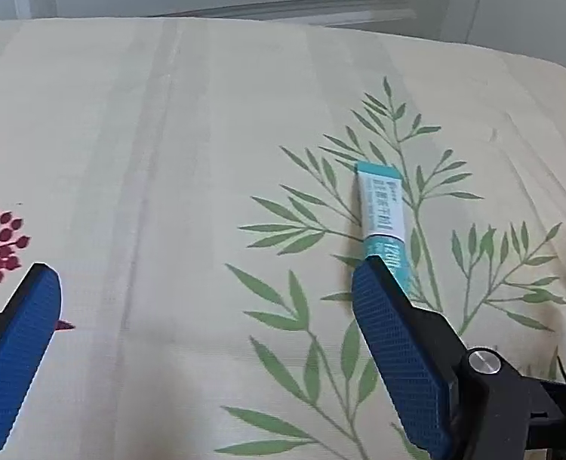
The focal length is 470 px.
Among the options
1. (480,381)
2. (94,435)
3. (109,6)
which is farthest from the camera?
(109,6)

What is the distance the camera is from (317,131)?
0.254 meters

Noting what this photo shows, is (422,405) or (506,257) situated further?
(506,257)

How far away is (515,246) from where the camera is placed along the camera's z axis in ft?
0.715

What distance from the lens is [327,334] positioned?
17.4 centimetres

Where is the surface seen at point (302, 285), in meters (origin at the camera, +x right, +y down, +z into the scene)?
(0.008, 0.022, 0.187)

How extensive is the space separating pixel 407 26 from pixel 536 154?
614 millimetres

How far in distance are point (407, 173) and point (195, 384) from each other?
0.507 feet

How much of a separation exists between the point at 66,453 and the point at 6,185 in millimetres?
132

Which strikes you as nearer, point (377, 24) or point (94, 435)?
point (94, 435)

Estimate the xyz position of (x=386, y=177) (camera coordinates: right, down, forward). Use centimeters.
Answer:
(5.4, -2.5, 23.5)

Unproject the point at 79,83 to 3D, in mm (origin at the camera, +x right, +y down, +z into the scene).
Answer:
(-124, -88, 253)

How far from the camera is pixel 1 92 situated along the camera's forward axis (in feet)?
0.781

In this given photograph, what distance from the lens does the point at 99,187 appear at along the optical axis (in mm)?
203

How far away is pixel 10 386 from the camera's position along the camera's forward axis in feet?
0.260

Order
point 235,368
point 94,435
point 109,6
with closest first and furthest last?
point 94,435 < point 235,368 < point 109,6

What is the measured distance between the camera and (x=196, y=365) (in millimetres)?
158

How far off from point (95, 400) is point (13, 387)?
67 mm

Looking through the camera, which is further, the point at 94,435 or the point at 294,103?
the point at 294,103

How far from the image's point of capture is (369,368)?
0.167 meters

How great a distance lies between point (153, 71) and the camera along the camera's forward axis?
10.69 inches

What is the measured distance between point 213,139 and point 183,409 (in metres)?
0.141

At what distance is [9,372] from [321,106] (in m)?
0.231
